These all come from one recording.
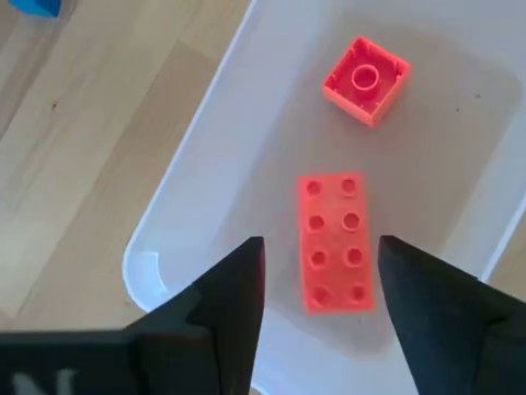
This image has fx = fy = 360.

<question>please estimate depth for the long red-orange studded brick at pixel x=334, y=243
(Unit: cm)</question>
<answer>16.6 centimetres</answer>
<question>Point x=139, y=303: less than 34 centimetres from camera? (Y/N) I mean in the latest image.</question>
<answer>Y</answer>
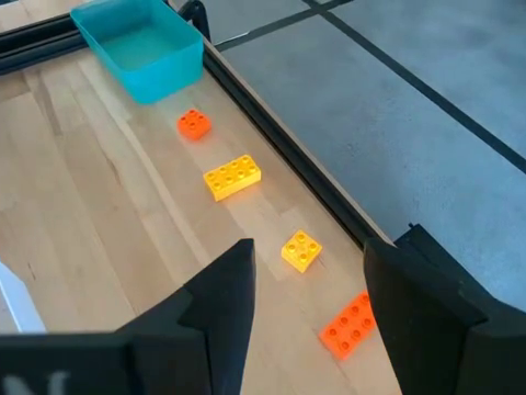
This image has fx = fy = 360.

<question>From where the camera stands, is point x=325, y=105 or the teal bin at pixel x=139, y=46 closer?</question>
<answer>the teal bin at pixel x=139, y=46</answer>
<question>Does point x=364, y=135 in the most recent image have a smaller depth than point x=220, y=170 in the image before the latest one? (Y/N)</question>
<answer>N</answer>
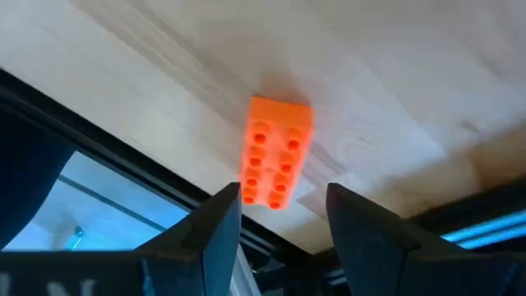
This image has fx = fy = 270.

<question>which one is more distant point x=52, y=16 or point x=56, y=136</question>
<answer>point x=56, y=136</answer>
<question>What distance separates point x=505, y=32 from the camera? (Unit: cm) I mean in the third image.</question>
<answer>11.4 centimetres</answer>
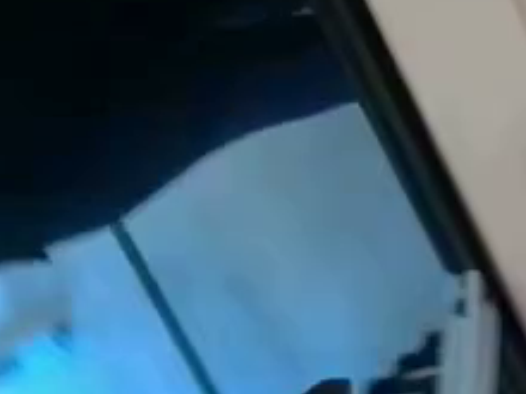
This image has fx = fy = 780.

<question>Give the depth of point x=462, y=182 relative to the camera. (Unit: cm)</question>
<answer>37.9 centimetres</answer>
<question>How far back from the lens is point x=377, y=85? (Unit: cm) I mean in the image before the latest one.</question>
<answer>13.7 centimetres</answer>
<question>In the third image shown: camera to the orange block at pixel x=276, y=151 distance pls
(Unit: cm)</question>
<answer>14.7 centimetres</answer>
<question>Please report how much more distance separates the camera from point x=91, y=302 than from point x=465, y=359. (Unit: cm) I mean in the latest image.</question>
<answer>189.1 centimetres</answer>
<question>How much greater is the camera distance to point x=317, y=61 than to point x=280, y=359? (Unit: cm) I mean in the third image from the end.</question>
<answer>145.1 centimetres</answer>
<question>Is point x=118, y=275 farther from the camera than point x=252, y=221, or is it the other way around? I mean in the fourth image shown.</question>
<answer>point x=118, y=275</answer>
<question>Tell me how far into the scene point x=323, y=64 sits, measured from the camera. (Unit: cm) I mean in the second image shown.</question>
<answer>178.2 centimetres</answer>
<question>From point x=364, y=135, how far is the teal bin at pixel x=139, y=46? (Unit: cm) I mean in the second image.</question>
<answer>114.0 centimetres</answer>
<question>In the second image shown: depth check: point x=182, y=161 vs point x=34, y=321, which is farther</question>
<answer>point x=182, y=161</answer>
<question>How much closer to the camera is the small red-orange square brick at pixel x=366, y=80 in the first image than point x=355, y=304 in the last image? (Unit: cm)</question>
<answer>135.1 centimetres</answer>
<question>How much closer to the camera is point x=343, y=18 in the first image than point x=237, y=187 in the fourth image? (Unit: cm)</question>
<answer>146.5 centimetres</answer>
